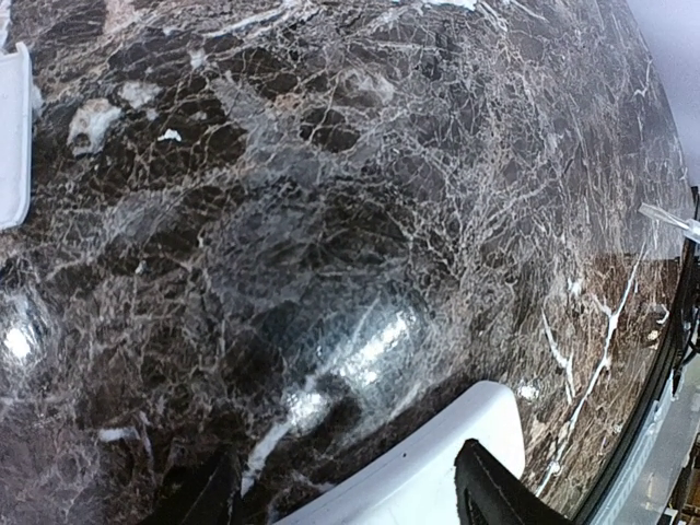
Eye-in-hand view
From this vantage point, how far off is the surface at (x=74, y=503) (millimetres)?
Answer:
Approximately 72 millimetres
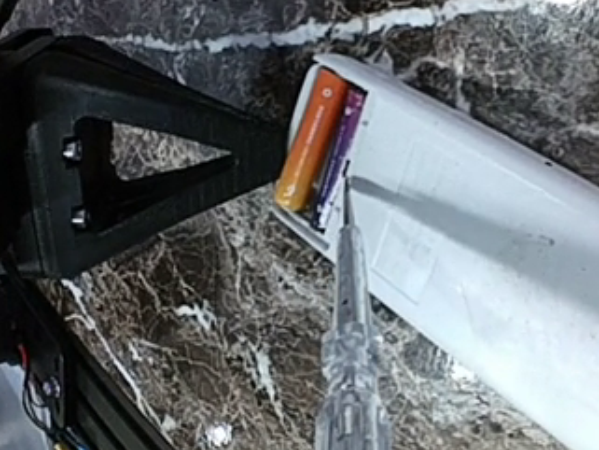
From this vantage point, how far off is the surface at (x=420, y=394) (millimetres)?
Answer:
Approximately 185 millimetres
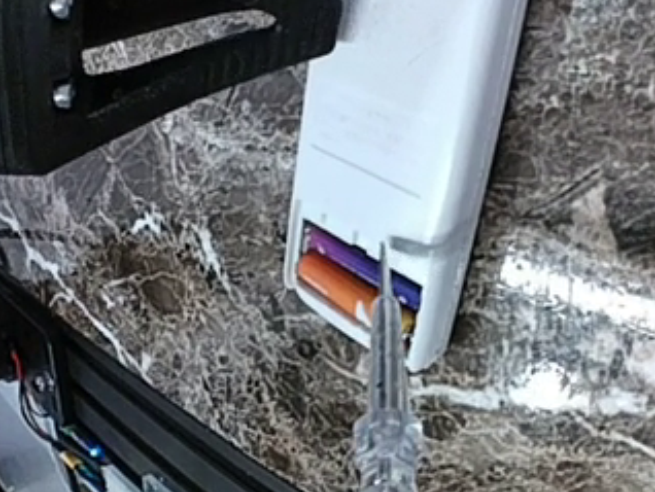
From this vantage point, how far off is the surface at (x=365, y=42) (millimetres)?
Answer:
Approximately 163 millimetres
